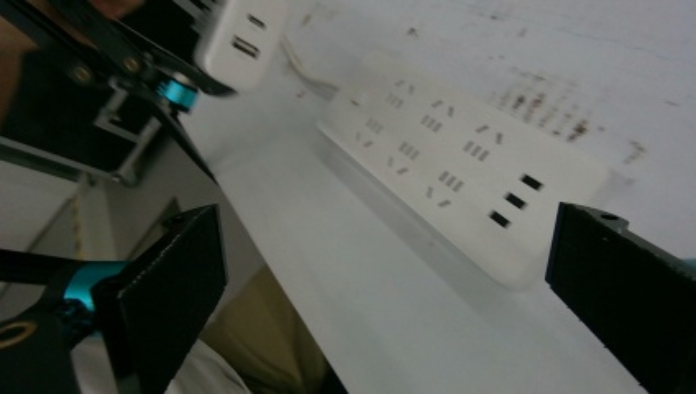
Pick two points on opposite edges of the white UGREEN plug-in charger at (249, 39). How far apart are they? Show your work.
Real size ≈ 3.4 cm
Edges: (208, 22), (273, 50)
Apparent size = √((273 − 208)² + (50 − 22)²) = 71 px
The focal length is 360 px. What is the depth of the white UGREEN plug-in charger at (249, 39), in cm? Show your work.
Distance = focal length × real size ÷ apparent size = 360 × 3.4 ÷ 71 = 17.2 cm
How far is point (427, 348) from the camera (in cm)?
23.6
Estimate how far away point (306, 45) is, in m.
0.42
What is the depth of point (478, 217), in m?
0.22
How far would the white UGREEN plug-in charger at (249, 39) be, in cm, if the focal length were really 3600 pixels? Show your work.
Distance = focal length × real size ÷ apparent size = 3600 × 3.4 ÷ 71 = 172.4 cm
